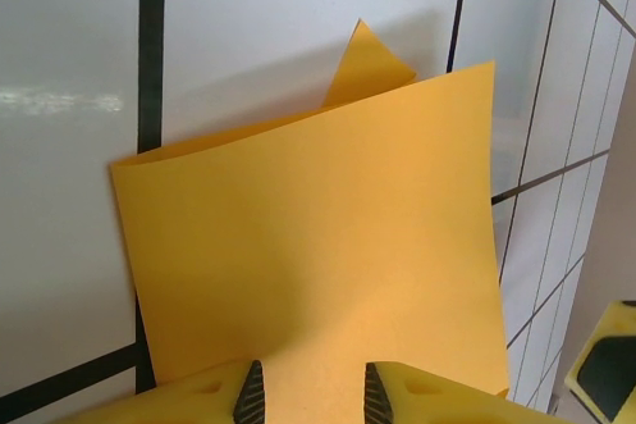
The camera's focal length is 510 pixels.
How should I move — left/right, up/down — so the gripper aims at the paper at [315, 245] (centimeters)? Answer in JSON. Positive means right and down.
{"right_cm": 0.0, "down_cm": -2.1}
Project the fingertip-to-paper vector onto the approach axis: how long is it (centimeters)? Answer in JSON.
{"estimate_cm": 1.4}
